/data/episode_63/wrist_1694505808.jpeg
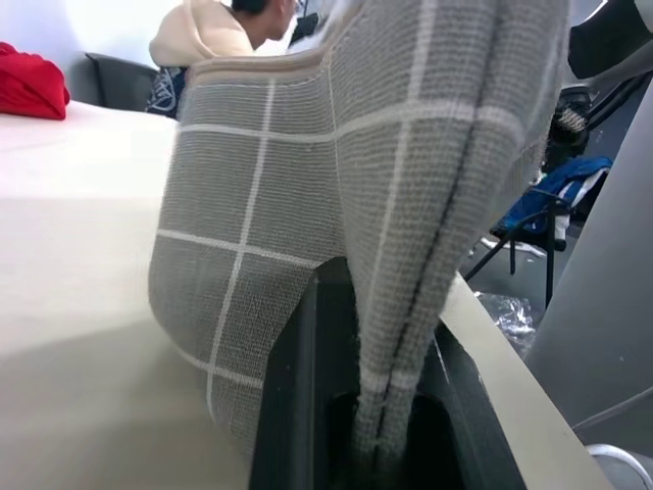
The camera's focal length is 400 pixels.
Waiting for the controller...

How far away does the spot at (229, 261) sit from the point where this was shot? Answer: 11.2 cm
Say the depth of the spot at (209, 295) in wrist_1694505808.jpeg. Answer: 11.3 cm
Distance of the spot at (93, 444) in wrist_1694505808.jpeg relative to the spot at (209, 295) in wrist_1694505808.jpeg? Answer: 5.3 cm
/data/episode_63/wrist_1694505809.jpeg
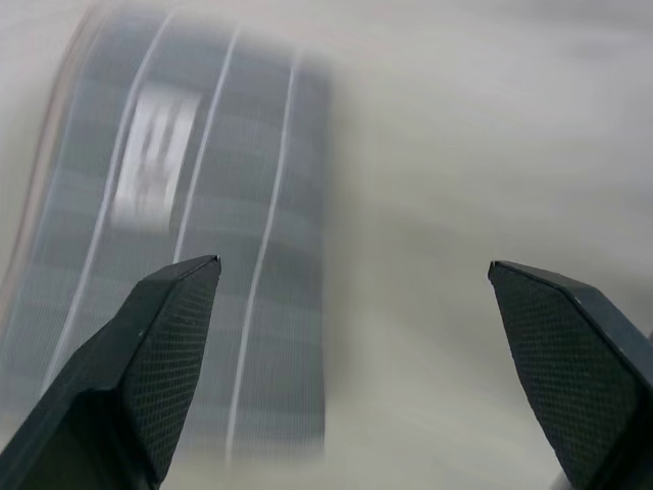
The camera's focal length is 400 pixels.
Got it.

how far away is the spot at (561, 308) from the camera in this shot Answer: 7.3 cm
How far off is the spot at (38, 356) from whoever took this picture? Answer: 17.6 cm
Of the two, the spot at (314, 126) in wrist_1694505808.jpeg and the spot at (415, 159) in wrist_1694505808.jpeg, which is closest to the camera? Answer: The spot at (415, 159) in wrist_1694505808.jpeg
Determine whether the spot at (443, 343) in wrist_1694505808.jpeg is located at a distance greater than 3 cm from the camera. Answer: Yes
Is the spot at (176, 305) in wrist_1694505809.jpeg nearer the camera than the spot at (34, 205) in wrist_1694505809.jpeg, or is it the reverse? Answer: The spot at (176, 305) in wrist_1694505809.jpeg
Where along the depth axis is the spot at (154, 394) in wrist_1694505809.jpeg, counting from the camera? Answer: 6.5 cm
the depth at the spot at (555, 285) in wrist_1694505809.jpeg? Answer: 7.6 cm
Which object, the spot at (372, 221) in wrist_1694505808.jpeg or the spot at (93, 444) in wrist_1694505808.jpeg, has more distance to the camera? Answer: The spot at (93, 444) in wrist_1694505808.jpeg
